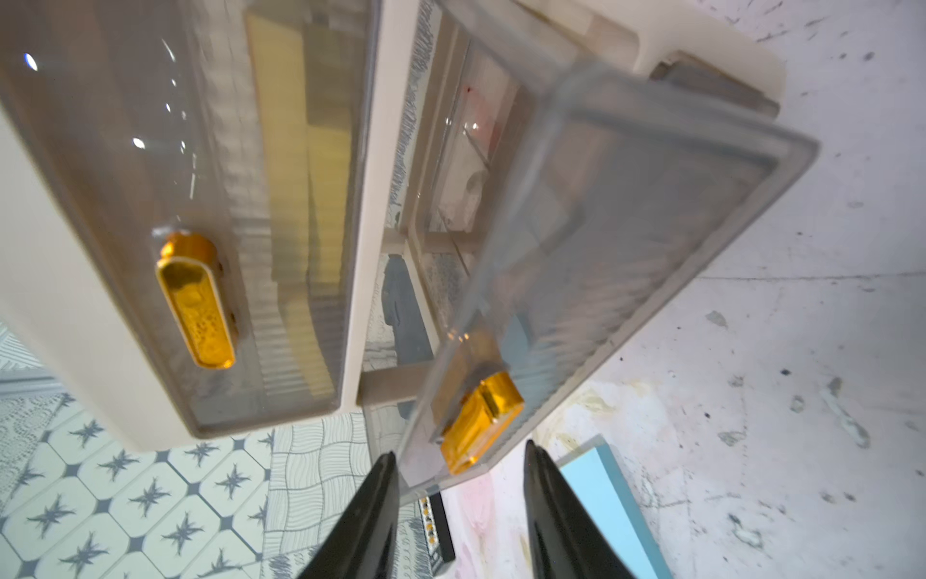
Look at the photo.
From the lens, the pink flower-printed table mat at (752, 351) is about 14.2 centimeters away.
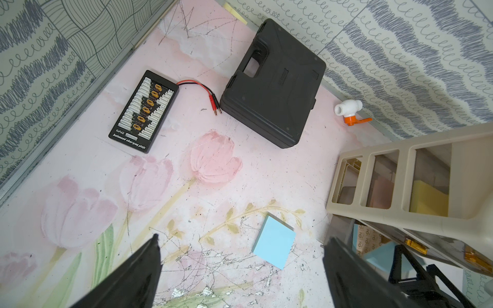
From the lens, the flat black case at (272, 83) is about 37.0 centimeters away.
